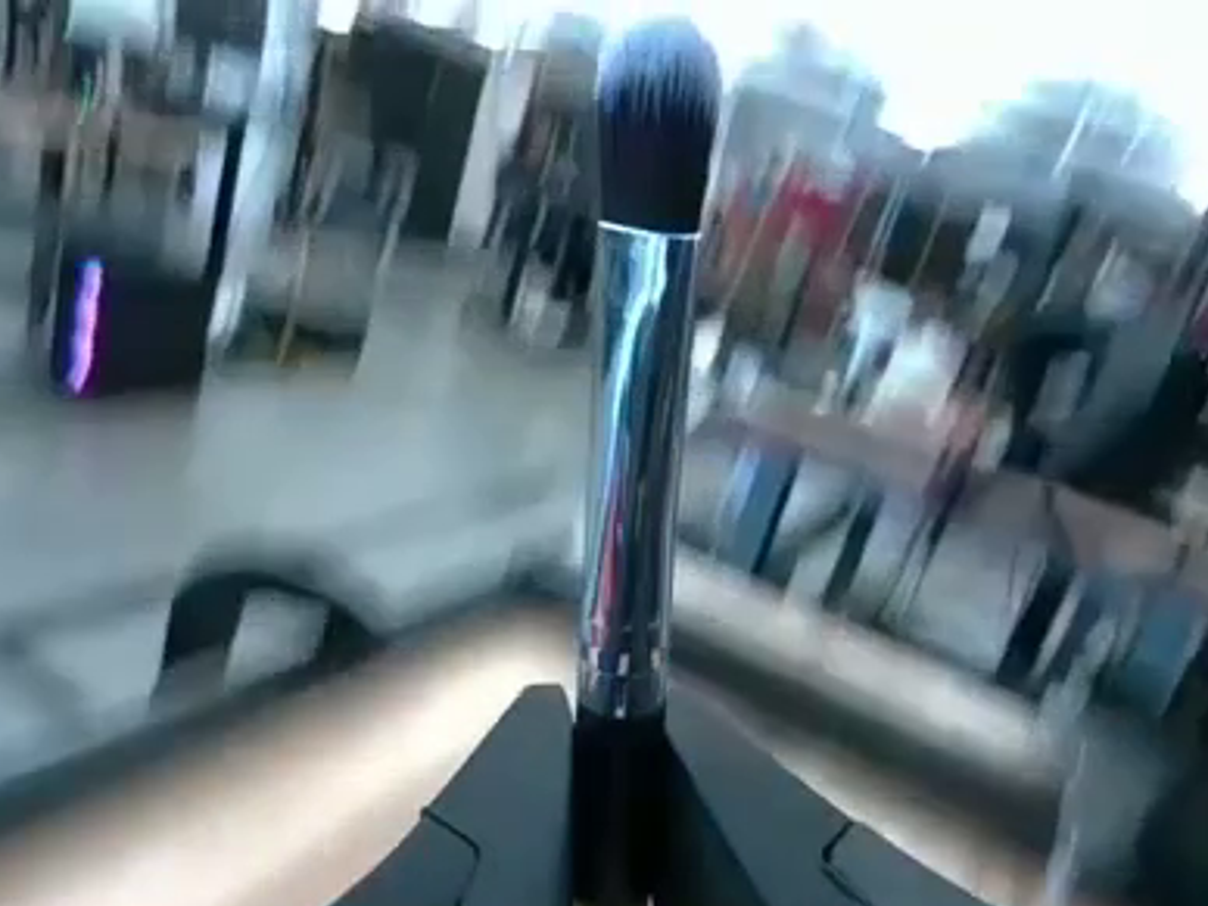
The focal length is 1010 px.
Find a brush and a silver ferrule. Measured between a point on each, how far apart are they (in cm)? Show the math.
Brush: pixel (658, 66), depth ≈ 7.2 cm
Silver ferrule: pixel (652, 259), depth ≈ 7.7 cm
Gap across the image ≈ 1.2 cm
Depth gap = 7.7 - 7.2 = 0.5 cm
Distance = √(gap across the image² + depth gap²) = √(1.2² + 0.5²) = 1.3 cm
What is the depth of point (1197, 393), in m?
0.28
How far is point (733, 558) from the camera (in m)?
1.61
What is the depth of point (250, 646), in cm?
46.0
